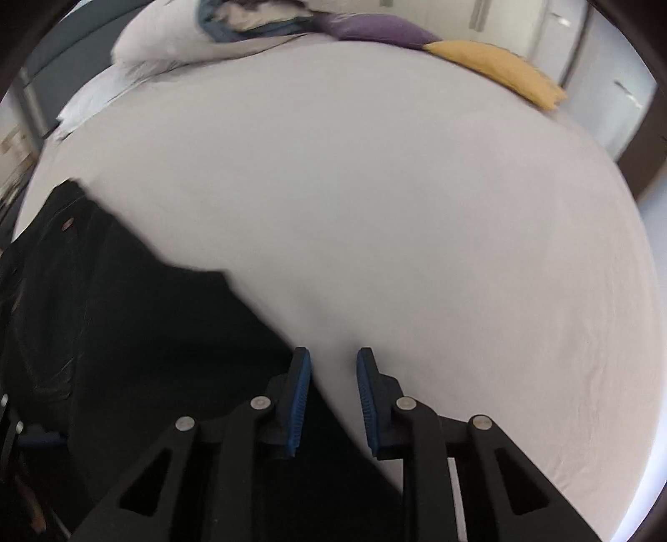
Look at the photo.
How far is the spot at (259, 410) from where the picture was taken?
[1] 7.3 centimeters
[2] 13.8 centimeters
1
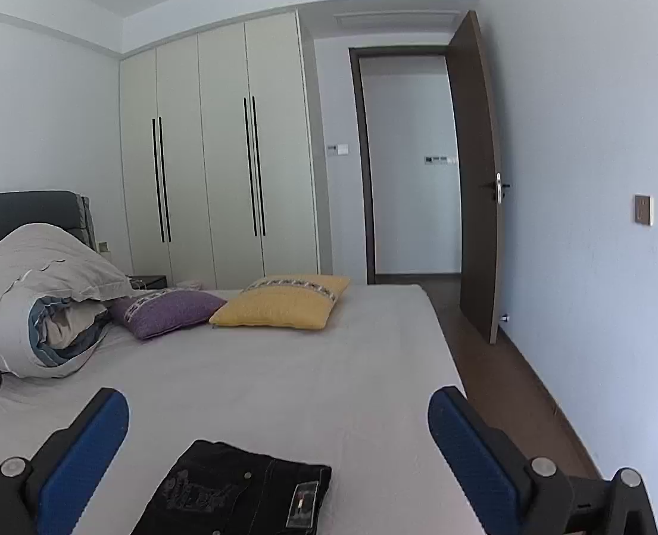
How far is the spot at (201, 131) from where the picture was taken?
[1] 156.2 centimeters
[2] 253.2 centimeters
2
